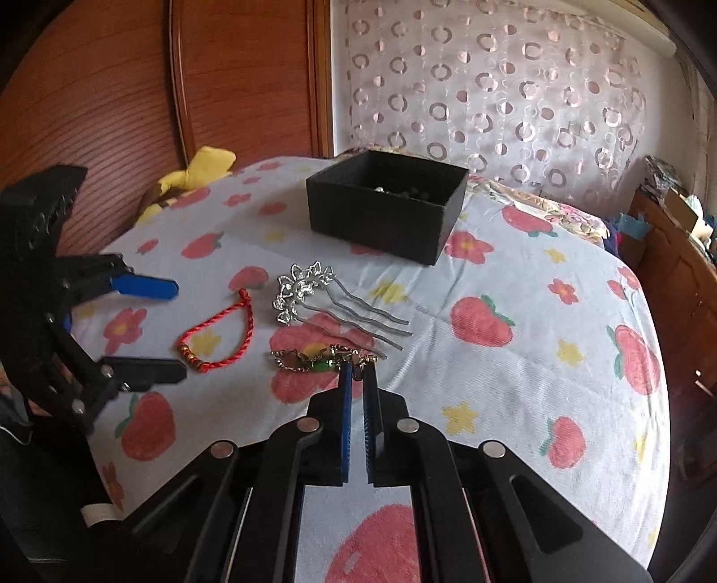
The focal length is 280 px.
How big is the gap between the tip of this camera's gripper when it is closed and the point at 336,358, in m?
0.035

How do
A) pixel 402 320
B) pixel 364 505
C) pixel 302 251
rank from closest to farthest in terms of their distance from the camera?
1. pixel 364 505
2. pixel 402 320
3. pixel 302 251

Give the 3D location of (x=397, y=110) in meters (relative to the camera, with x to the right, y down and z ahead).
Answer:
(0.304, -1.468, 1.727)

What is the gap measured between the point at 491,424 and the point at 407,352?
68 mm

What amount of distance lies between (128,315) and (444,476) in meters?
0.268

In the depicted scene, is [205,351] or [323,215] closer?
[205,351]

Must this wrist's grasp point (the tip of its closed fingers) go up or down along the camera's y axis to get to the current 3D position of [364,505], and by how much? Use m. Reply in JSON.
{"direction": "down", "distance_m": 0.058}

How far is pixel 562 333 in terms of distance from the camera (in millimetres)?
172

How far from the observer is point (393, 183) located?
0.308m

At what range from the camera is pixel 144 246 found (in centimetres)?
27.1

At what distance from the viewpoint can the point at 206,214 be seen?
0.319m

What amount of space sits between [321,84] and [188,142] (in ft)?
2.571

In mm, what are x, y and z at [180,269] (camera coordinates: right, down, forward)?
(-176, -33, 233)

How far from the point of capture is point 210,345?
0.170 metres

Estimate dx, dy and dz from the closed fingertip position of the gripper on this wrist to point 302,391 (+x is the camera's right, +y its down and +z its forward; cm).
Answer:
(-3.2, 1.3, 1.9)

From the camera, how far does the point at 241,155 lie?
2.968 ft

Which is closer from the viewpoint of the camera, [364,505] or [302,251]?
[364,505]

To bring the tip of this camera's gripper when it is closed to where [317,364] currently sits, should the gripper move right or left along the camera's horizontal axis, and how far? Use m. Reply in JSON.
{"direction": "left", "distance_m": 0.024}

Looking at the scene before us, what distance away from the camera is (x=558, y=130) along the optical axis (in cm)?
120.8

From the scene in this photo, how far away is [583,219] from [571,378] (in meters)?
1.214

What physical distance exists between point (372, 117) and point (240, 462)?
2.354m

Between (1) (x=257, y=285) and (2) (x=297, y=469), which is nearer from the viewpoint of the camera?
(2) (x=297, y=469)

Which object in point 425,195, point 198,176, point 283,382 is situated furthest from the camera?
point 198,176

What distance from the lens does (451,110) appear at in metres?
1.536

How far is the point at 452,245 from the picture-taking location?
0.824 feet

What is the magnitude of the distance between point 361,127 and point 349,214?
2200 millimetres

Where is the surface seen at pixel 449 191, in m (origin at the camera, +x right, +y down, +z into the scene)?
(0.102, -0.124, 0.279)
